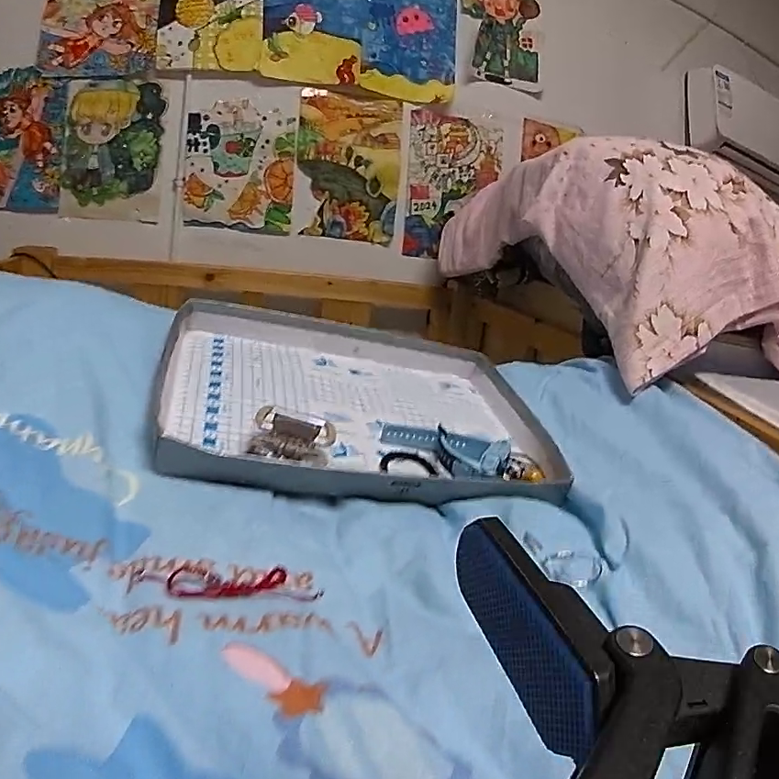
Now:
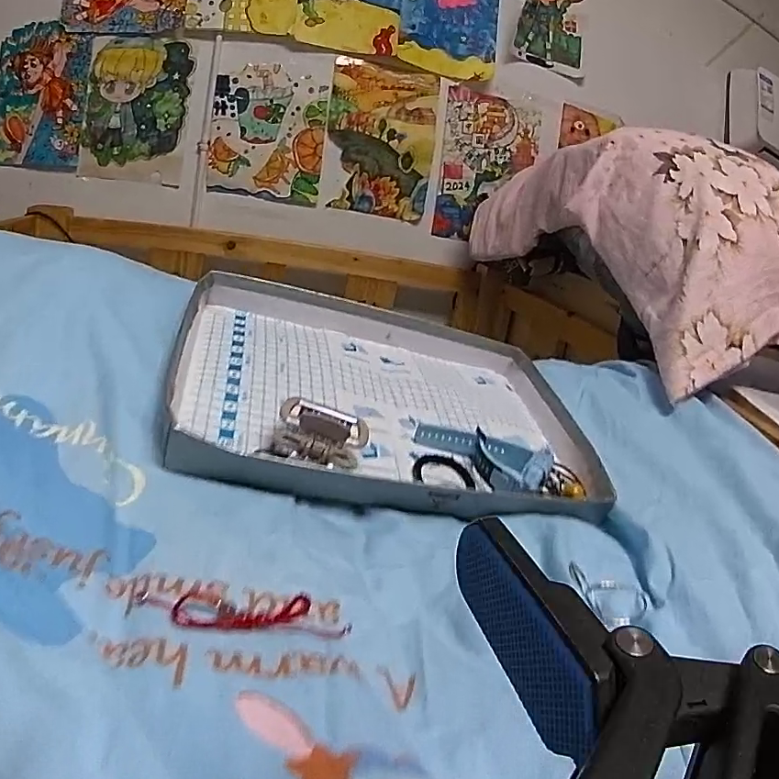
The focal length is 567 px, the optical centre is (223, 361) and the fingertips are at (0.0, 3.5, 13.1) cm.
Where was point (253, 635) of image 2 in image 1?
[238, 600]
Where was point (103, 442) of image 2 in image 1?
[99, 451]
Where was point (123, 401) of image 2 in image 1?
[115, 416]
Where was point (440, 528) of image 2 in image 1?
[406, 513]
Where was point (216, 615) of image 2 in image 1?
[204, 585]
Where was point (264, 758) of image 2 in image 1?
[249, 692]
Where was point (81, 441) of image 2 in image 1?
[80, 451]
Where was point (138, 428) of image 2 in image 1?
[130, 438]
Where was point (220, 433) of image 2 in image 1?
[203, 441]
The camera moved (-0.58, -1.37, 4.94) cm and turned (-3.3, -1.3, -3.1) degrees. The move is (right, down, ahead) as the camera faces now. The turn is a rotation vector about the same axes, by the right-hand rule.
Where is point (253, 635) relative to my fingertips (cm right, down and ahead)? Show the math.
Same point in image 1: (238, 600)
Lens distortion: too large to triangulate
Estimated depth ~ 22.8 cm
Right of the camera ~ 1.3 cm
Down from the camera ~ 12.0 cm
From the fingertips = (right, down, depth) - fingertips = (1.3, 12.0, 22.8) - (0.0, 3.5, 13.1) = (1.3, 8.5, 9.7) cm
If I closed now, would that point be between the fingertips? no
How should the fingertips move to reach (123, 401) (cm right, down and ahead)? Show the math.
Same point in image 1: (115, 416)
Lens distortion: small
Without the rotation = (115, 416) rotated by (3.3, 1.3, 3.1) degrees = (127, 378)
Disparity in y = 378 - 401 = -23 px
Pixels from centre = 378 - 361 = 17 px
Depth = (focal length * move down - pixels from centre * move ahead) / disparity = (567 * (-1.37) - 17 * 4.94) / (-23) = (-776.79 - 83.98) / (-23) = -860.77 / (-23) = 37.4 cm
Right of the camera = (x - centre x) * depth / focal length = (123 - 223) * 37.4 / 567 = -6.6 cm
Down from the camera = (y - centre y) * depth / focal length = (401 - 361) * 37.4 / 567 = 2.6 cm
From the fingertips = (right, down, depth) - fingertips = (-6.6, 2.6, 37.4) - (0.0, 3.5, 13.1) = (-6.6, -0.9, 24.3) cm
If I closed now, would that point be between the fingertips? no
